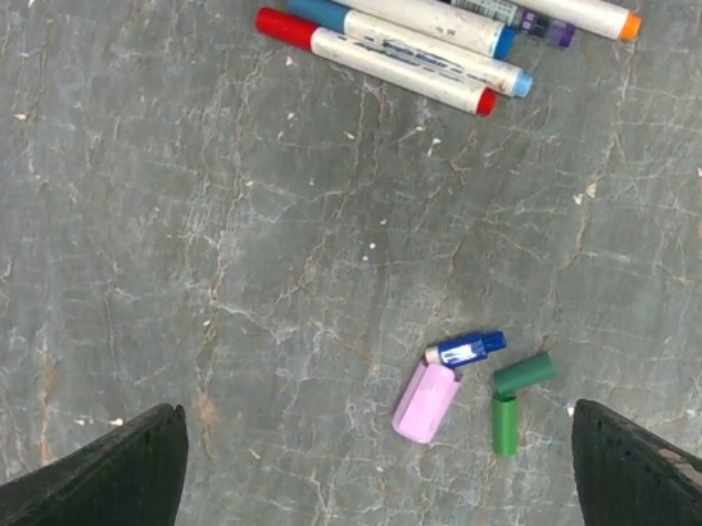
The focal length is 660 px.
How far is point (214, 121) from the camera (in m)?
0.341
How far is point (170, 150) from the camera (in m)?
0.348
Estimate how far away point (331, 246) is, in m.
0.344
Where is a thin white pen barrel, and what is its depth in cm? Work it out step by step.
Pixel: (354, 54)
Endpoints: (312, 39), (479, 99)
Size in pixels = √((479 - 312)² + (99 - 39)²) = 177 px
True size ≈ 8.5 cm
Depth = focal length · true size / size in pixels = 660 · 8.5 / 177 = 31.7 cm
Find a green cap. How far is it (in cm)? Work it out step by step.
Pixel: (502, 402)
Endpoints: (506, 395), (506, 456)
Size in pixels = 456 - 395 = 61 px
True size ≈ 3.2 cm
Depth = focal length · true size / size in pixels = 660 · 3.2 / 61 = 34.6 cm
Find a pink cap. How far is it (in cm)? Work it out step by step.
Pixel: (435, 383)
Endpoints: (407, 438), (444, 365)
Size in pixels = √((444 - 407)² + (438 - 365)²) = 82 px
True size ≈ 4.2 cm
Depth = focal length · true size / size in pixels = 660 · 4.2 / 82 = 33.8 cm
